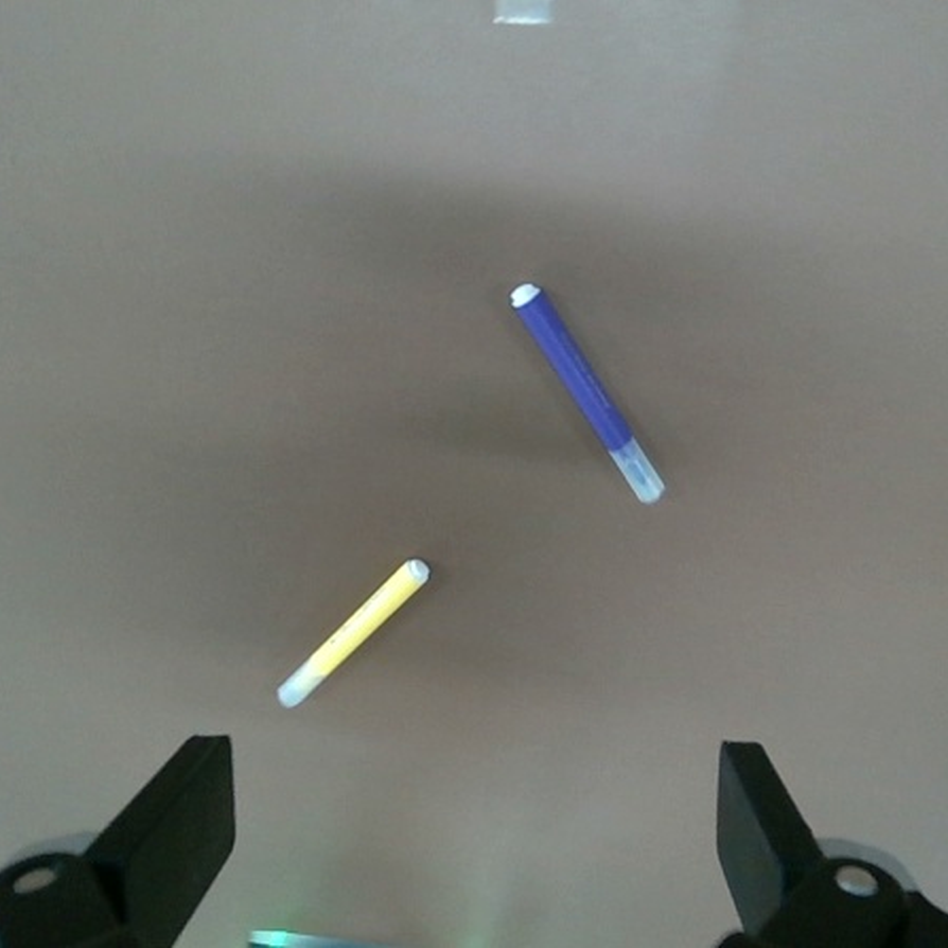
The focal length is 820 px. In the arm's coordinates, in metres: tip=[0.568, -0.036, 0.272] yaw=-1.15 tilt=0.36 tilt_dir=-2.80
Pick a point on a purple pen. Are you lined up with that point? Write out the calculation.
Purple pen: at (531, 302)
Going straight down, the gripper lands at: (523, 333)
Gap right in the image ≈ 0.005 m
Gap up in the image ≈ 0.019 m
Image right, in the arm's axes = (cos(yaw), sin(yaw)) = (cos(-1.15), sin(-1.15)) = (0.408, -0.913)
Image up, in the arm's axes = (-sin(yaw), cos(yaw)) = (0.913, 0.408)
Move = gap right · image right + gap up · image up = 0.005 · (0.408, -0.913) + 0.019 · (0.913, 0.408) = (0.019, 0.003) m
Goal = tip + move = (0.568, -0.036) + (0.019, 0.003) = (0.587, -0.033) m
Length of the move = √(0.019² + 0.003²) = 0.019 m
Lined up (within 0.02 m)? 0.019 < 0.02, so yes
